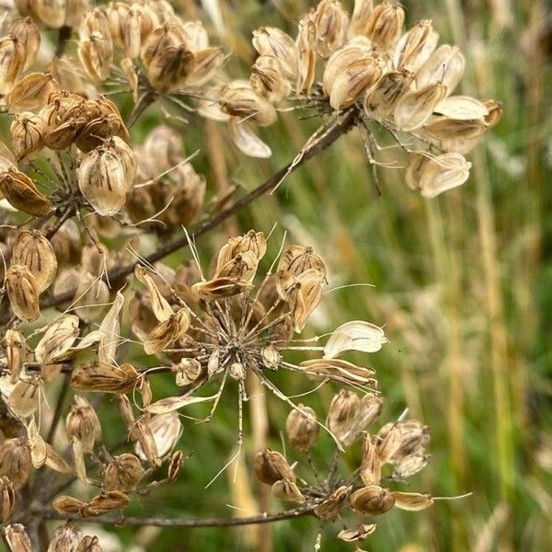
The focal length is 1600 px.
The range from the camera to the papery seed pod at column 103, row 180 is 19.1 centimetres.
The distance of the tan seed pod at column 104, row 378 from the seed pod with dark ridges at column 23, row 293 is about 1.4 centimetres.
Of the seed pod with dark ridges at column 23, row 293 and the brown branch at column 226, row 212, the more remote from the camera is the brown branch.
